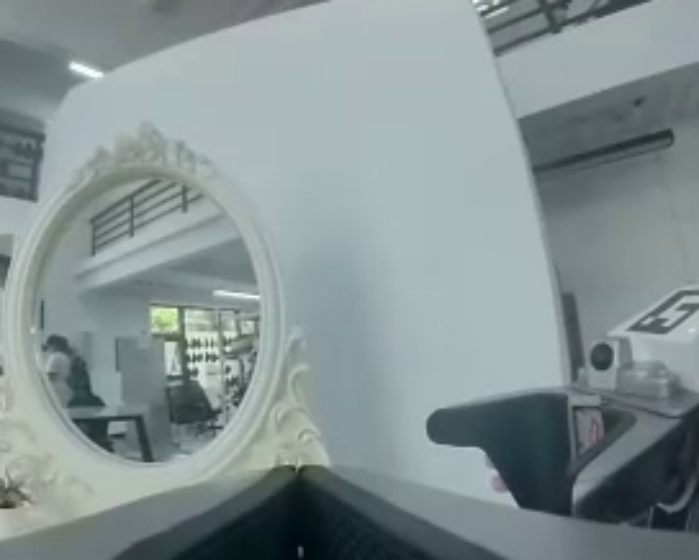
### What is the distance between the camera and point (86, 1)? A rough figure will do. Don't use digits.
three hundred forty-eight centimetres

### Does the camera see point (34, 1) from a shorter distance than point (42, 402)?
no

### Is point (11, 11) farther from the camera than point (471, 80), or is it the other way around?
point (11, 11)

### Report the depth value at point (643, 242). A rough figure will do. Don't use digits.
two hundred eighty-one centimetres

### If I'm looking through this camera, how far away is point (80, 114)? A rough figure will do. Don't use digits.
two hundred forty-eight centimetres

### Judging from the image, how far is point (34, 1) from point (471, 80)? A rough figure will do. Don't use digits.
five hundred fourteen centimetres

